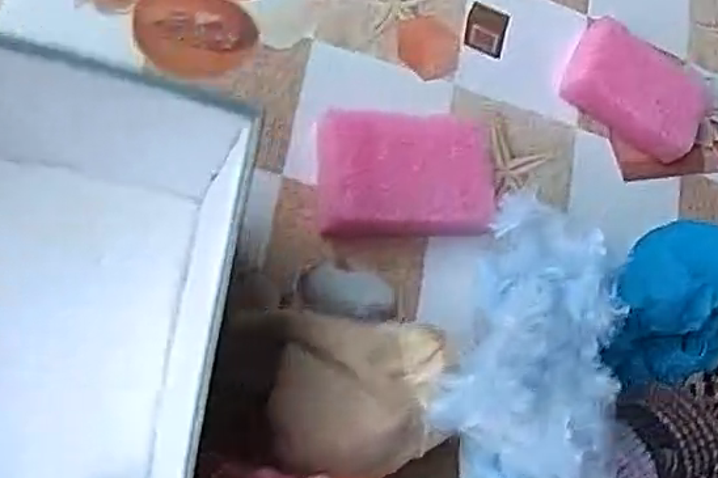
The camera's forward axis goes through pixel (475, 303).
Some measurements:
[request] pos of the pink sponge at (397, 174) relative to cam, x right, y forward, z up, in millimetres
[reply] (-24, 306, 56)
